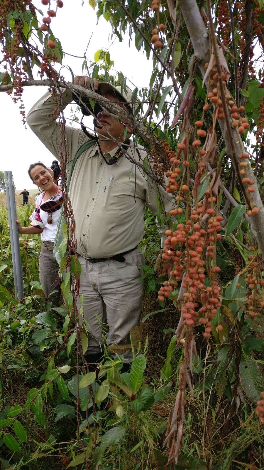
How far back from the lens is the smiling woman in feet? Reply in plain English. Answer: 10.8 feet.
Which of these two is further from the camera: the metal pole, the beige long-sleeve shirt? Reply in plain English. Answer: the metal pole
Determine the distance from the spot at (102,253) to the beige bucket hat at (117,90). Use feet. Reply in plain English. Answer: ~2.8 feet
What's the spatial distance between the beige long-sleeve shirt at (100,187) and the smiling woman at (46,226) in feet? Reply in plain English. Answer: I get 3.7 feet.
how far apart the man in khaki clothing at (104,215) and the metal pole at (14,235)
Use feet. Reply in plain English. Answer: Just about 3.4 feet.
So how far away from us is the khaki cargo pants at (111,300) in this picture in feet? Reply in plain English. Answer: 7.8 feet or so.
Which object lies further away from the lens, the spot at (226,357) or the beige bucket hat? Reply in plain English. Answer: the beige bucket hat
